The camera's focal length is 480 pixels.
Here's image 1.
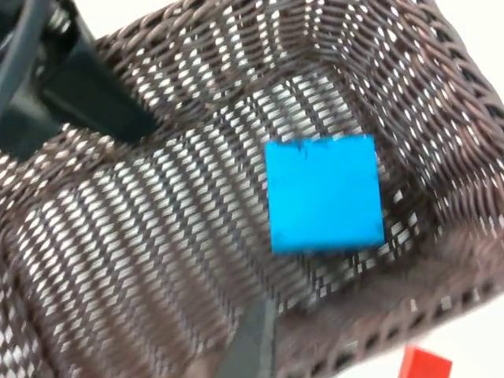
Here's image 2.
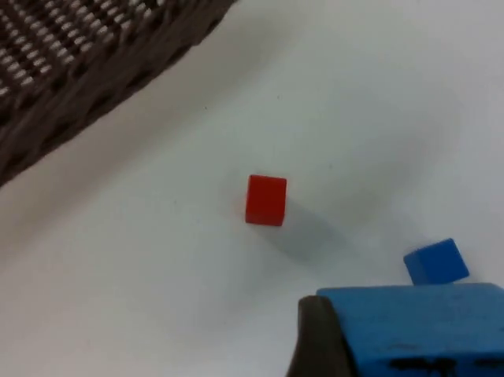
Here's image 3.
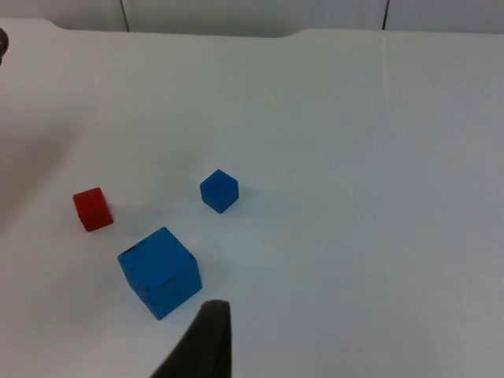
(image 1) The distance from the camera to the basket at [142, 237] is 344 millimetres.
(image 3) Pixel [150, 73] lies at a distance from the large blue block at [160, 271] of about 365 millimetres.
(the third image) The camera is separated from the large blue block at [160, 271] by 400 millimetres.
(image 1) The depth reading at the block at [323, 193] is 217 millimetres.
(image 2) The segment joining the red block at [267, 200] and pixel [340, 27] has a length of 194 millimetres.
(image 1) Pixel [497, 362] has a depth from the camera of 365 millimetres.
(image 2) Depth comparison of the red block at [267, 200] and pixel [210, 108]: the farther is pixel [210, 108].
